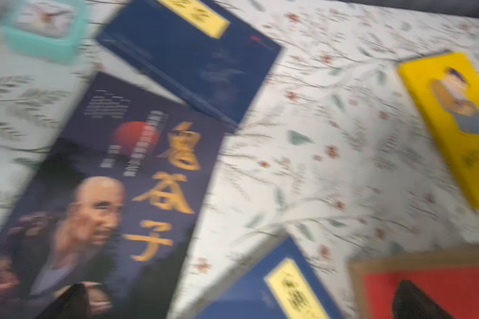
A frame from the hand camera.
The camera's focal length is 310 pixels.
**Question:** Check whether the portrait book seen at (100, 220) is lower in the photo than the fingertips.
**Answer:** no

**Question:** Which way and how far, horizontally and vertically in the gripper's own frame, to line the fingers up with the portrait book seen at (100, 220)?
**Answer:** left by 0.116 m, down by 0.097 m

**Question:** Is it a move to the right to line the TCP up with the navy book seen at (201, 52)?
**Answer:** no

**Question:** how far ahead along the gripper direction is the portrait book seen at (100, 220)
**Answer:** 0.133 m

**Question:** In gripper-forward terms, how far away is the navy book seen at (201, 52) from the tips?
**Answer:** 0.294 m

